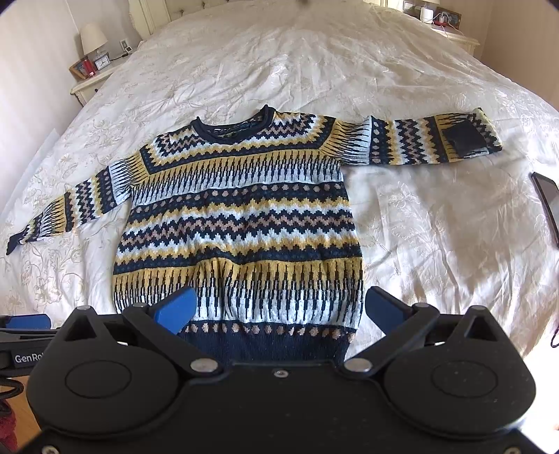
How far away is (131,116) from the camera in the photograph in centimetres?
62.2

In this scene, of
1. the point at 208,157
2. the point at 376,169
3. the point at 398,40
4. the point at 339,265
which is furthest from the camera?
the point at 398,40

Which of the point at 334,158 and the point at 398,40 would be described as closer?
the point at 334,158

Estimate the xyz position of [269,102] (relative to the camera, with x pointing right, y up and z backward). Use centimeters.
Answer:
(-3.0, 29.8, -55.8)

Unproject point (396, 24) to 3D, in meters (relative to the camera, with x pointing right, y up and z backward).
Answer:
(0.573, 1.029, -0.910)

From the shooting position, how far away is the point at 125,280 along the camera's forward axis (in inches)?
13.39

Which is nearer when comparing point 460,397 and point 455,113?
point 460,397

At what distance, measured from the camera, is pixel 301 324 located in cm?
30.9

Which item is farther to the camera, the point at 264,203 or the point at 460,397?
the point at 264,203

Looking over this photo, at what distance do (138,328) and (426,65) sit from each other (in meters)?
0.904

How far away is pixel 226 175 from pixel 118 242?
0.754 ft

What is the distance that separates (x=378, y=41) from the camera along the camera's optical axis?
0.779m

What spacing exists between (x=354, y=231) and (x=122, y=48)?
2197 millimetres

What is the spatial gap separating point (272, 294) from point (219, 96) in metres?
0.542

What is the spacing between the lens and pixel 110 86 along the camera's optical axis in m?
0.791

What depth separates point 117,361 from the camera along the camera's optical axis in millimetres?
51

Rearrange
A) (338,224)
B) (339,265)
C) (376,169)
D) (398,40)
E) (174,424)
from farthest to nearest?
1. (398,40)
2. (376,169)
3. (338,224)
4. (339,265)
5. (174,424)

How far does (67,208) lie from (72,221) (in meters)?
0.047

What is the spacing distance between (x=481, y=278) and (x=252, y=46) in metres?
1.010

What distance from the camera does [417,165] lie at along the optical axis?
0.411 meters

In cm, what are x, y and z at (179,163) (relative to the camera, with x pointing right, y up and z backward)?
(-20.6, 13.3, -48.3)

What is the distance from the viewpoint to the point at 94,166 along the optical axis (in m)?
0.518

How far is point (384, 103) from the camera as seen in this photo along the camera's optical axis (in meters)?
0.497
